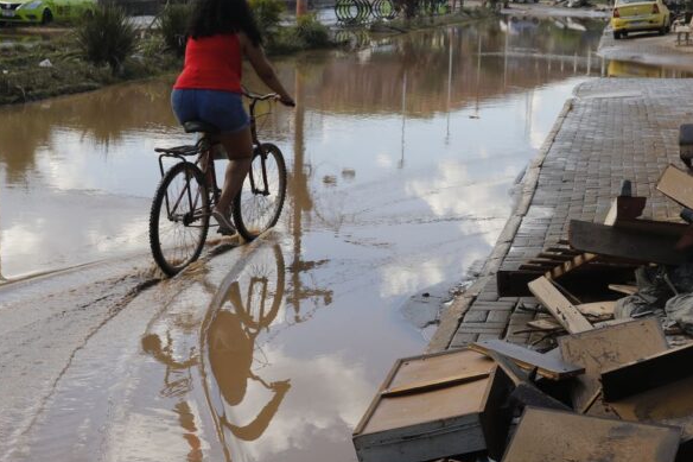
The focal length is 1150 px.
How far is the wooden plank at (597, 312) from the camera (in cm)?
572.7
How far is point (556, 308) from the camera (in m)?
5.684
